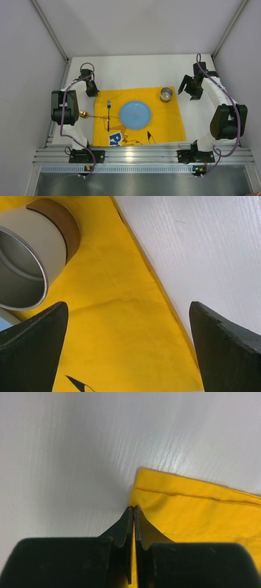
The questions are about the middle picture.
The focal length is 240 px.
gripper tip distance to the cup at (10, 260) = 5.8 in
